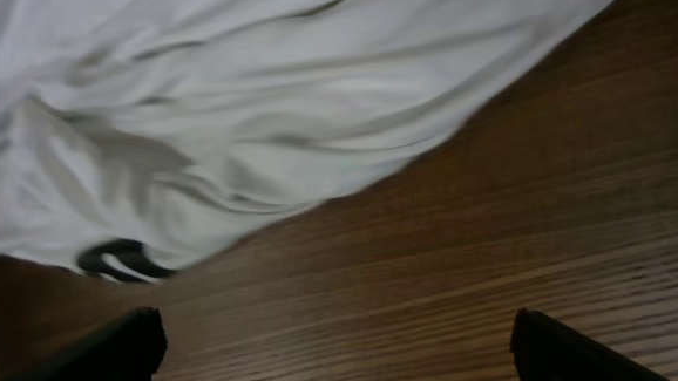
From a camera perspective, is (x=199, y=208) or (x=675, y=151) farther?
(x=199, y=208)

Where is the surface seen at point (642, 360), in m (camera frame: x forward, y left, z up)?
(0.204, -0.163, -0.091)

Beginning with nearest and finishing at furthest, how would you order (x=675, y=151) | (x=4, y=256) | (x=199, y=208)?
1. (x=675, y=151)
2. (x=199, y=208)
3. (x=4, y=256)

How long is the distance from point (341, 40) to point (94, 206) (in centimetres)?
20.2

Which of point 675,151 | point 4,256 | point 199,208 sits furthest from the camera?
point 4,256

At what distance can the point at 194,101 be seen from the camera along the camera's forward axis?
24.3 cm

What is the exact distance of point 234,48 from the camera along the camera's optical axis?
0.233 m

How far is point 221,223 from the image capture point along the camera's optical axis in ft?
0.812

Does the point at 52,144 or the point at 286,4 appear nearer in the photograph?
the point at 286,4

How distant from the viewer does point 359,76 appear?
219 millimetres

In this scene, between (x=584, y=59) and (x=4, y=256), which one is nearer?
(x=584, y=59)

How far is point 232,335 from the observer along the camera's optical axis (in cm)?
25.5

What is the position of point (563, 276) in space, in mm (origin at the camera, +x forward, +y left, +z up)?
(208, -123, -47)

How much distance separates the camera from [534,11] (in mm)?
197

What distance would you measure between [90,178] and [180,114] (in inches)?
3.14

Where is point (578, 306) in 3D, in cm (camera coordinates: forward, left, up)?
(20.8, -13.1, -6.4)

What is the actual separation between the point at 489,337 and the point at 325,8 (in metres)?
0.213

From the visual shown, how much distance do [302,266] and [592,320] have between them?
167 mm

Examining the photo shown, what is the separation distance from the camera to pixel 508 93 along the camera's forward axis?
20.4cm

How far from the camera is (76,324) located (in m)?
0.282

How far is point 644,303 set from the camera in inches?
7.90

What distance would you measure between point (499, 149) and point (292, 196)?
12.2cm

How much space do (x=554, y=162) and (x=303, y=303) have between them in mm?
167
